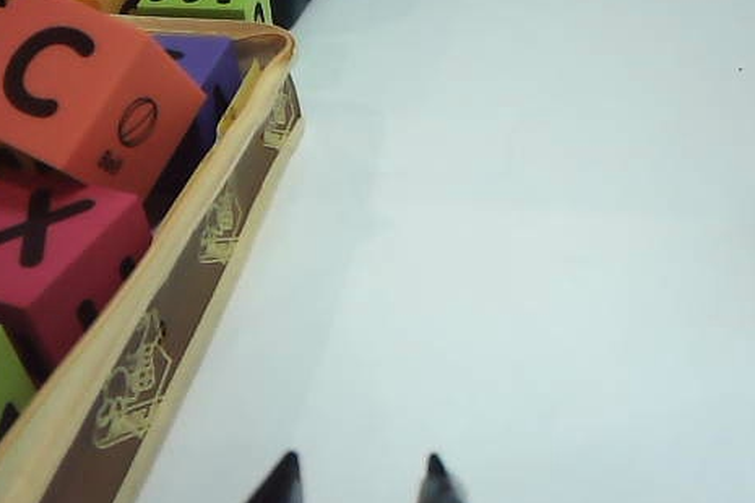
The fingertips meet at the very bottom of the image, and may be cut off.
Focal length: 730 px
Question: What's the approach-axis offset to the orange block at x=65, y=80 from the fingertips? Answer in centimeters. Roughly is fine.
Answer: 15 centimeters

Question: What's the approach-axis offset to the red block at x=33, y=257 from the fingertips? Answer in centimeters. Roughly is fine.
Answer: 11 centimeters

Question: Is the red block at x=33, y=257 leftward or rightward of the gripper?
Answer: left

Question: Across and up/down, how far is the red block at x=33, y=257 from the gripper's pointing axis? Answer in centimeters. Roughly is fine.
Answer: 11 centimeters to the left / 4 centimeters down

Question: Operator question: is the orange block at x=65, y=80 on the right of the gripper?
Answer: nope

